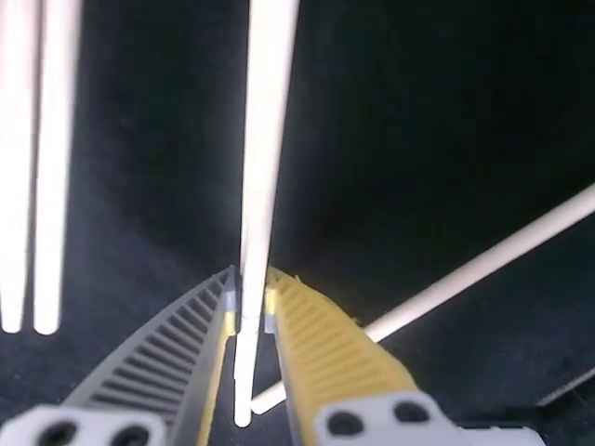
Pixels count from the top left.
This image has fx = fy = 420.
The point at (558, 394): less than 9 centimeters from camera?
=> Nope
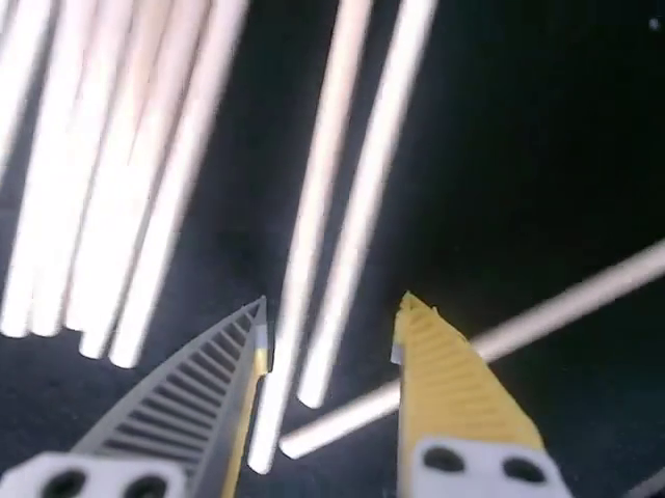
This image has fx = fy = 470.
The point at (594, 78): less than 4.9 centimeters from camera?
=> Nope
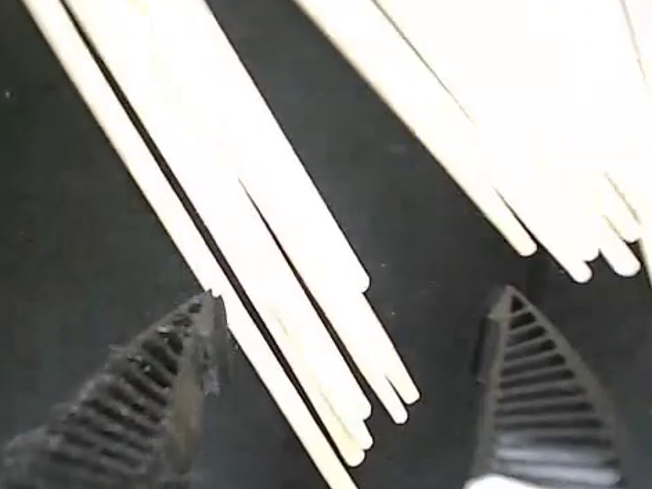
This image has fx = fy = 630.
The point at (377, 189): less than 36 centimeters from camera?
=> Yep
